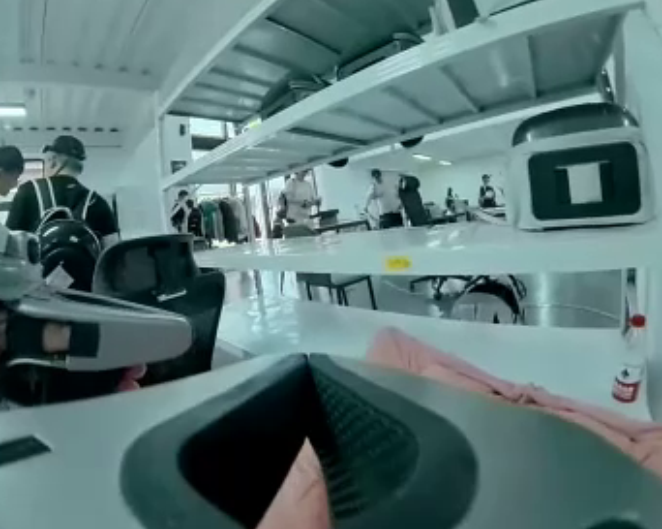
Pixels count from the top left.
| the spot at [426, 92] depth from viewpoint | 0.706 m |
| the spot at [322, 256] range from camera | 0.776 m |
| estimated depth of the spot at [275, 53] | 1.017 m |
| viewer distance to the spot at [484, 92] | 0.743 m |
